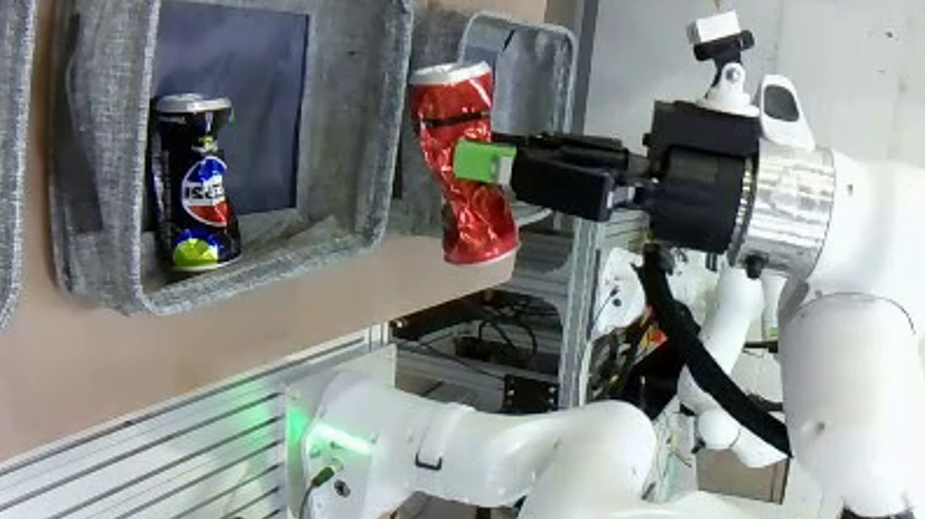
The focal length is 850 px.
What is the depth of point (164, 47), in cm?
48.7
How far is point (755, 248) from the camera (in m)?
0.499
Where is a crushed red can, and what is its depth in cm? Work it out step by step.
Pixel: (449, 97)
Edges: (447, 67), (478, 263)
Size in pixels = √((478 - 447)² + (263 - 67)²) = 198 px
Actual size ≈ 12.4 cm
Distance from the camera = focal length · actual size / size in pixels = 850 · 12.4 / 198 = 53.2 cm
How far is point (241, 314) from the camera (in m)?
0.634
